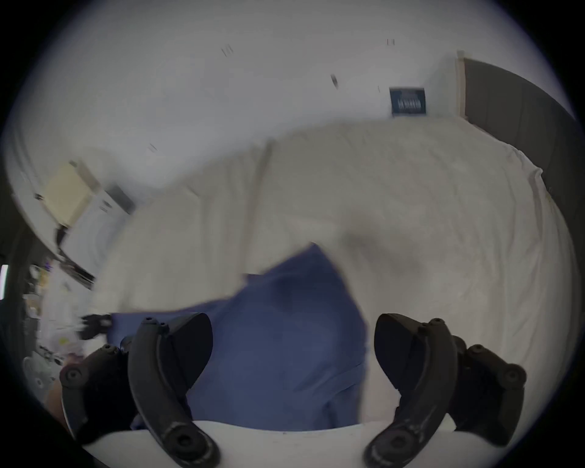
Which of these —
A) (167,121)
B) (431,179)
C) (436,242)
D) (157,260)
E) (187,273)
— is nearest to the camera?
(436,242)

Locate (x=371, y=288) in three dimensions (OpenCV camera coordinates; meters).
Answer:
(0.099, 0.067, 0.196)

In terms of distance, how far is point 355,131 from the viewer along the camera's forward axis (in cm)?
43.9

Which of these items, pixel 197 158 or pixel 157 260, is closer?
pixel 157 260

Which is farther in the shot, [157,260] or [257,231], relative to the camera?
[157,260]

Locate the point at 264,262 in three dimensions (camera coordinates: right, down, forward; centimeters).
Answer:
(-4.5, 4.5, 26.8)

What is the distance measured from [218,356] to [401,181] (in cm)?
42.4

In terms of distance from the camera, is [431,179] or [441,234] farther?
[431,179]

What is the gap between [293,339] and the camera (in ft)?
0.617

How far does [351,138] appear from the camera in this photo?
0.417 meters

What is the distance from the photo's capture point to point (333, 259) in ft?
0.770

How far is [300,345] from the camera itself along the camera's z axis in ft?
0.596

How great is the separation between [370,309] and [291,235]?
0.164 m

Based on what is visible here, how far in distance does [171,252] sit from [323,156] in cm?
45.2

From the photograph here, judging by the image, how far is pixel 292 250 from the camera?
266 millimetres

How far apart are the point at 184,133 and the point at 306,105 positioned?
602mm

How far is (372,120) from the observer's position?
46.1 cm

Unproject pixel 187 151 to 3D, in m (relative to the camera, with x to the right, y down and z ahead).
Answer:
(-0.563, -0.440, 0.750)

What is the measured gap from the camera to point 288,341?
0.619ft

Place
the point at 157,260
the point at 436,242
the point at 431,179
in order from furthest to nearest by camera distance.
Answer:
the point at 157,260 > the point at 431,179 > the point at 436,242

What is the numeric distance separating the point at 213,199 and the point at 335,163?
1.092 feet

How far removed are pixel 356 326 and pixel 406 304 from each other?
0.068 metres

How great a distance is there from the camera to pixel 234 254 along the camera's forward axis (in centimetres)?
29.8
